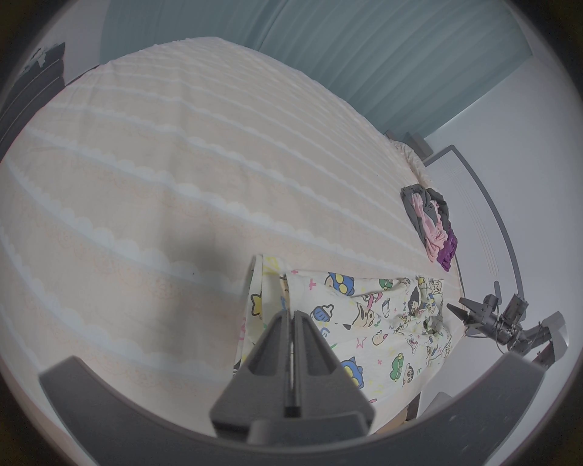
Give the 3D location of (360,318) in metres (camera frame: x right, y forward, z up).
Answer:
(0.076, 0.152, -0.095)

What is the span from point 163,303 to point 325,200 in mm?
247

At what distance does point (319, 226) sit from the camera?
22.1 cm

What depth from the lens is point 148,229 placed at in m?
0.110

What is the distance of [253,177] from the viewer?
0.195m

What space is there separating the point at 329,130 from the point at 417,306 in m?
0.498

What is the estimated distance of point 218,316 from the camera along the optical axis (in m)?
0.117

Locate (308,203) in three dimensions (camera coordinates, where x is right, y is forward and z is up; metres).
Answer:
(0.024, 0.227, 0.044)

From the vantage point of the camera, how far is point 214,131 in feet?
0.633

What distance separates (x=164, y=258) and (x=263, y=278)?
0.291 feet

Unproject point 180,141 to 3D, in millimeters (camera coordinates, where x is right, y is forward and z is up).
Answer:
(-142, 159, 117)

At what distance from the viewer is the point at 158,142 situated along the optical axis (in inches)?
5.56

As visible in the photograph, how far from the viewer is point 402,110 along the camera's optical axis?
1035 millimetres

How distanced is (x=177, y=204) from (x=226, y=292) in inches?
3.88

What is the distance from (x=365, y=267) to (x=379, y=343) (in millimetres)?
117

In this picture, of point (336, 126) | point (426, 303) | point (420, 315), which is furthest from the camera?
point (336, 126)

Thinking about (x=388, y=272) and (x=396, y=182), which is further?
(x=396, y=182)

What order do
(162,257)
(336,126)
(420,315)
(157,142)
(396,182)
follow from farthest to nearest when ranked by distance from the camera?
1. (396,182)
2. (336,126)
3. (420,315)
4. (157,142)
5. (162,257)

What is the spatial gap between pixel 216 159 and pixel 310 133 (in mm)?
249

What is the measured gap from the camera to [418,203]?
1.616ft

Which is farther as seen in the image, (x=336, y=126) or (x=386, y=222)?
(x=336, y=126)

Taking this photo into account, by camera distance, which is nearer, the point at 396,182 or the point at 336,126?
the point at 336,126

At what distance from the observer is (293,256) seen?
18.0cm
